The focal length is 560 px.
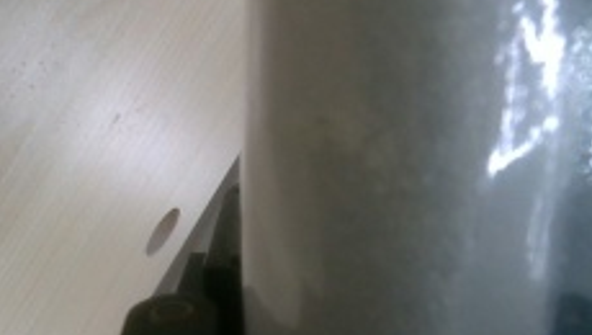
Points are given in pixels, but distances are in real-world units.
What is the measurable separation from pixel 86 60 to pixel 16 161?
48mm

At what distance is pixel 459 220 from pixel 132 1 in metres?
0.21

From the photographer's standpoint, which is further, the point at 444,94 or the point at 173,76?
the point at 173,76

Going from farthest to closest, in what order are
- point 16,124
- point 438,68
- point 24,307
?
1. point 24,307
2. point 16,124
3. point 438,68

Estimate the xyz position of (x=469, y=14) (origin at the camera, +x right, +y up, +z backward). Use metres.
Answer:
(0.016, 0.014, -0.053)

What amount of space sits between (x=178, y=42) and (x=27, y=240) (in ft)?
0.39

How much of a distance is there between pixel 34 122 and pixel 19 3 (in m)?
0.05

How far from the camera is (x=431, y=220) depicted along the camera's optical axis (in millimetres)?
57

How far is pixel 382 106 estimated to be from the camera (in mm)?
56

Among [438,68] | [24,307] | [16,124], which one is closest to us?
[438,68]

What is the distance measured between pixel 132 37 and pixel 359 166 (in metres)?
0.21

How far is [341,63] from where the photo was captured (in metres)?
0.06

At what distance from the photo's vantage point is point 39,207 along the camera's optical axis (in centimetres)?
24.1

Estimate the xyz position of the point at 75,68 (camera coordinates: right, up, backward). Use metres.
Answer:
(-0.088, 0.039, -0.223)

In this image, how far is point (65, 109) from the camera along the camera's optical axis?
229 millimetres

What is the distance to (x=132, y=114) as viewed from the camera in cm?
27.4

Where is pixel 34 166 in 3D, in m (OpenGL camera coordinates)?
(-0.106, 0.000, -0.227)

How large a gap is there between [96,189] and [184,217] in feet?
0.40

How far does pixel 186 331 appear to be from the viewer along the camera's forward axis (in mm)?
74

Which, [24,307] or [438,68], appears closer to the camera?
[438,68]

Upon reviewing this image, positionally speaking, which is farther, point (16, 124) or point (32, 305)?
point (32, 305)

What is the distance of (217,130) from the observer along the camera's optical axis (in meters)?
0.37

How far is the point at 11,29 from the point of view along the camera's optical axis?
0.19 meters
